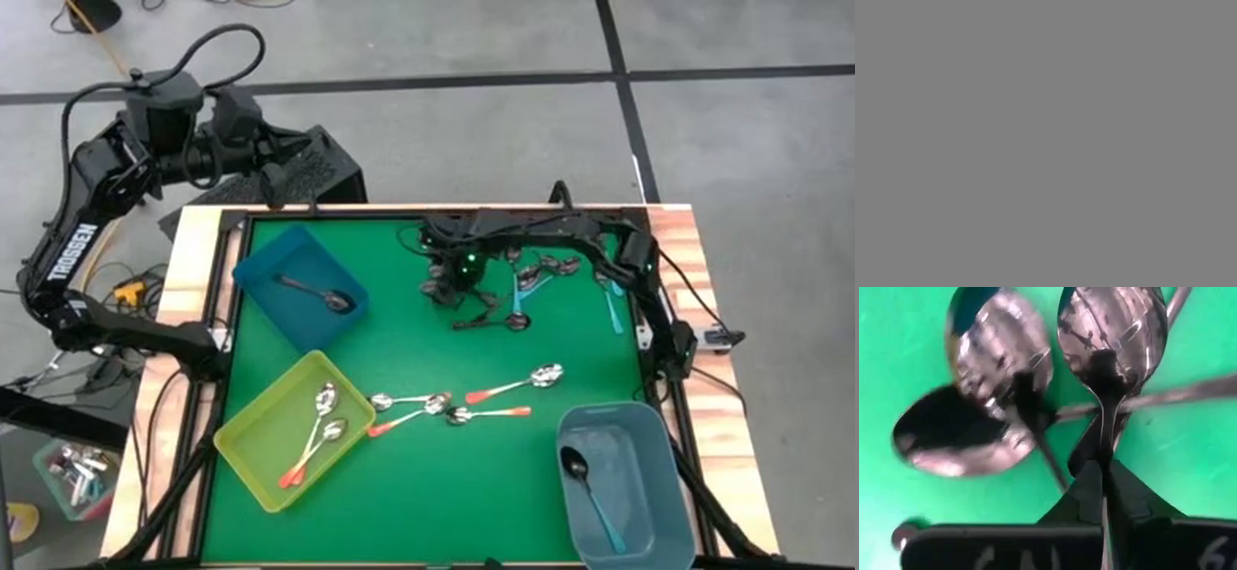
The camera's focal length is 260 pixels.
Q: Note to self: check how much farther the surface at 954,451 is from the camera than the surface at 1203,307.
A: 21 mm
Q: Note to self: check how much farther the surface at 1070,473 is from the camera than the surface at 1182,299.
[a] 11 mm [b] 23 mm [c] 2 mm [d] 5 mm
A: b
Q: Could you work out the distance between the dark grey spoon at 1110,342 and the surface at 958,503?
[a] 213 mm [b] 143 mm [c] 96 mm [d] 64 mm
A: c
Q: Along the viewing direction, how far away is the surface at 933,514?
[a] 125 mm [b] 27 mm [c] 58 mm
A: a
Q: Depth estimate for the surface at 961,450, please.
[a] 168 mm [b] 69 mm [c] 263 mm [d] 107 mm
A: d
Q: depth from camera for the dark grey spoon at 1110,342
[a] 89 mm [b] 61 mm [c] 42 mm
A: a
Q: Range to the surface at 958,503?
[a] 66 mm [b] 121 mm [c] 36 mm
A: b
